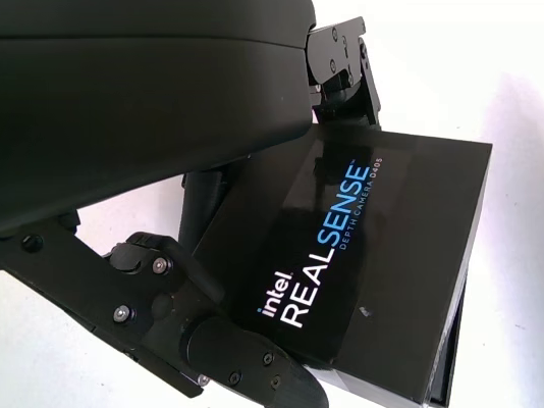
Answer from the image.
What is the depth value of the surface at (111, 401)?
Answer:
Somewhere near 21.5 cm.
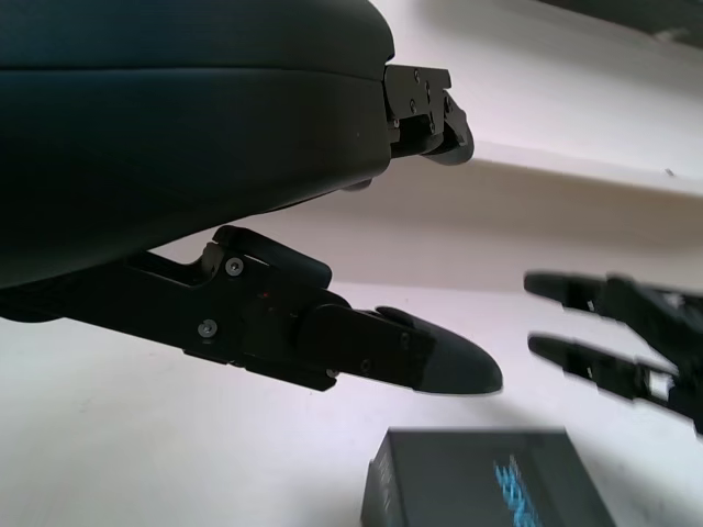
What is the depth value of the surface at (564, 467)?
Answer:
Somewhere near 19.7 cm.
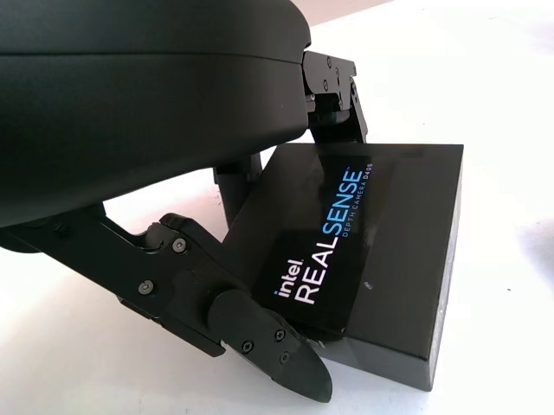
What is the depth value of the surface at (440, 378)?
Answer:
Somewhere near 14.0 cm.
